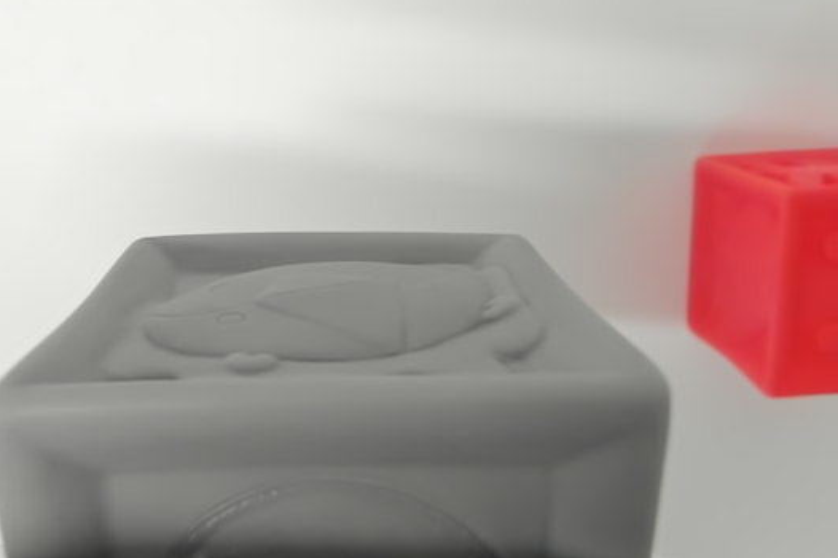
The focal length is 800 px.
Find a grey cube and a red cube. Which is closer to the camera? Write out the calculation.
Grey cube: at (298, 429), depth ≈ 6.7 cm
Red cube: at (765, 206), depth ≈ 20.4 cm
Comparison: 6.7 < 20.4
Closer: grey cube
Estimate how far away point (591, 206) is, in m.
0.246
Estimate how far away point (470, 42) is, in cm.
23.3
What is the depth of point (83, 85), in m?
0.237
